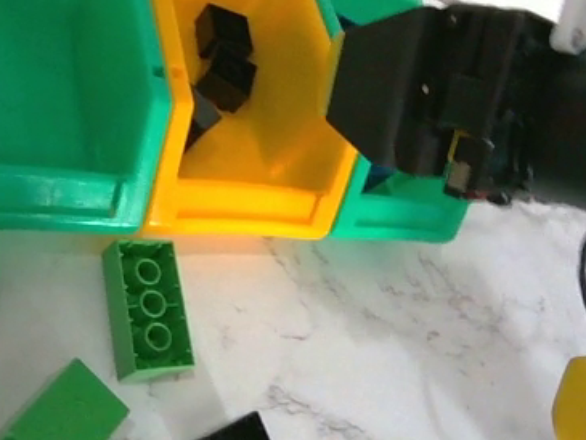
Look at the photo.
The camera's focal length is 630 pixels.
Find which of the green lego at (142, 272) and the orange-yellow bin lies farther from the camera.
The orange-yellow bin.
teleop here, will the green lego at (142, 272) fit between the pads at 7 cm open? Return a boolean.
True
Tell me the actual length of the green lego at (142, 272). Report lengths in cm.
~6.6 cm.
